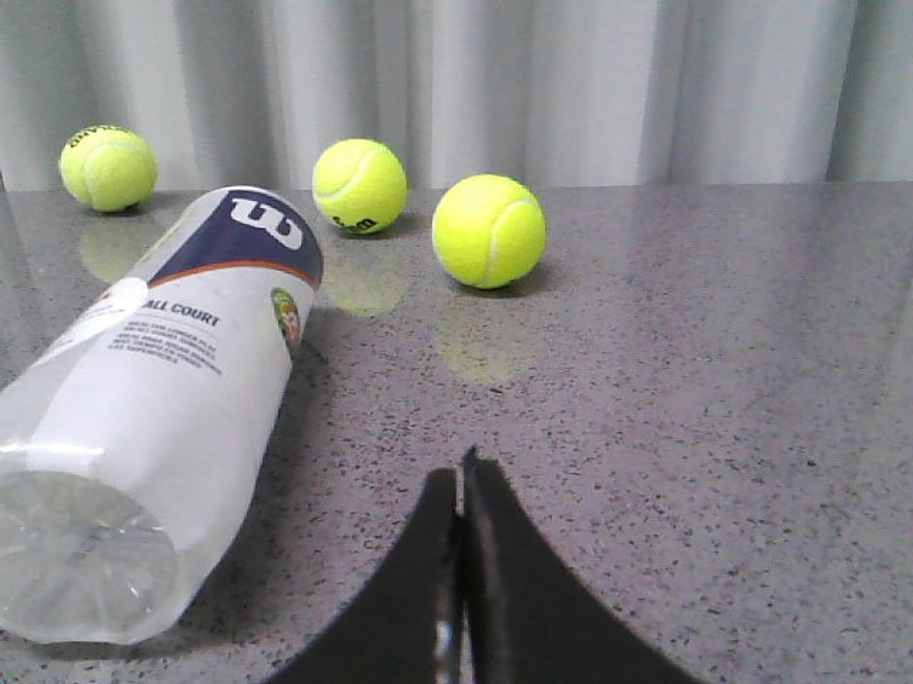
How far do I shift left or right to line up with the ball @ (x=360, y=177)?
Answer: 6.9cm to the left or so.
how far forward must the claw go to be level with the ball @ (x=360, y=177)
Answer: About 38.7cm along the axis.
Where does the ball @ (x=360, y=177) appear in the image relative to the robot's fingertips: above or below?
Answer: In the image, the ball @ (x=360, y=177) is above the robot's fingertips.
